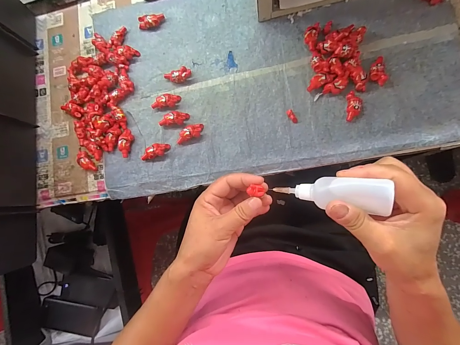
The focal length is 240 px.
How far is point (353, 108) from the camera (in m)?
0.303
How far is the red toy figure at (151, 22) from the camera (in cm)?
36.8
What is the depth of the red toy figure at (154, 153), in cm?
34.5
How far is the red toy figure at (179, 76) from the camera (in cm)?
35.2
